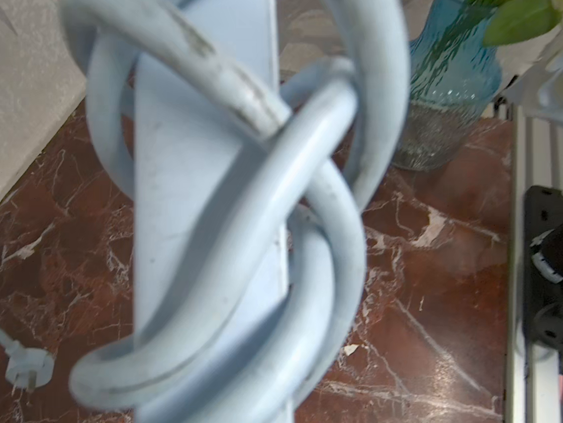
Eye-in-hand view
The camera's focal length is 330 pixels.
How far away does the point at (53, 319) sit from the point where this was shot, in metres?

around 0.375 m

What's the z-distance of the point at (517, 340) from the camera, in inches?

around 15.9 in

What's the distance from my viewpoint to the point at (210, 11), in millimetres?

around 64 mm

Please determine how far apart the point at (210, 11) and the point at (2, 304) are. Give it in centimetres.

around 50.1 cm

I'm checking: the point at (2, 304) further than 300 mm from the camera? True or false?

true

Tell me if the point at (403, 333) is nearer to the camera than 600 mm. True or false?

true

